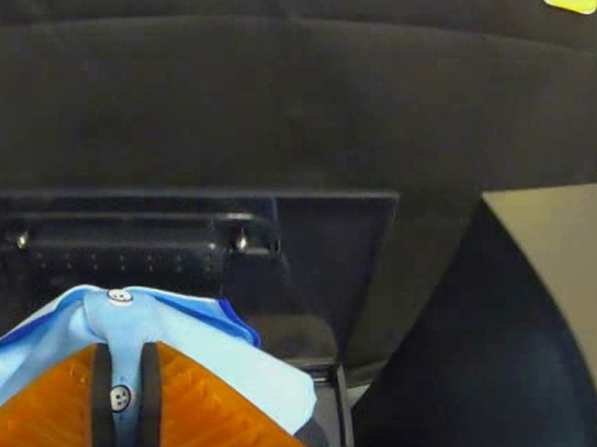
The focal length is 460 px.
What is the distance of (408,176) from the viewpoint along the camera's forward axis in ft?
2.604

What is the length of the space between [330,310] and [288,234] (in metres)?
0.101

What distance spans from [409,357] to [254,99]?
0.435 m

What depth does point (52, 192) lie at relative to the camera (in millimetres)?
275

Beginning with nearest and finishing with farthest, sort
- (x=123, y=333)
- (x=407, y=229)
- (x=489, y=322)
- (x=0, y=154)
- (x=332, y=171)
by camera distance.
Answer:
(x=123, y=333) → (x=489, y=322) → (x=0, y=154) → (x=332, y=171) → (x=407, y=229)

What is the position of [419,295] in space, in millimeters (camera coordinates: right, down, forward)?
(286, 189, 1029)

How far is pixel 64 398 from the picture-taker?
100 millimetres

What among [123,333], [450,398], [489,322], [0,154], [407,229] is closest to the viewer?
[123,333]

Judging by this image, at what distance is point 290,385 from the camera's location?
0.504 feet

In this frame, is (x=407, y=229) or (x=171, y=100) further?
(x=407, y=229)

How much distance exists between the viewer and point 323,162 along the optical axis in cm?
72.9

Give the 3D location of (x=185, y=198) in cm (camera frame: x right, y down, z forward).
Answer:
(-7.3, -1.9, 29.4)

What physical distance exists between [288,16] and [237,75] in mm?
118

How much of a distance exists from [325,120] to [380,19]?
19.2cm

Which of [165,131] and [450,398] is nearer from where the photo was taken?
[450,398]

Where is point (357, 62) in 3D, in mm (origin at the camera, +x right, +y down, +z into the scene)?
(99, -257, 635)

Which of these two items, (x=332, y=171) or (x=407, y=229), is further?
(x=407, y=229)

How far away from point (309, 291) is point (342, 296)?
0.100 ft

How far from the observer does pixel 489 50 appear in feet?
2.227

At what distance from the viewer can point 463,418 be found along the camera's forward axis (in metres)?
0.320

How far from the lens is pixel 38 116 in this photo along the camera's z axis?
0.547 m

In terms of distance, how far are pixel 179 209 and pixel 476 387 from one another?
0.271 metres

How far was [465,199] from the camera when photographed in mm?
865
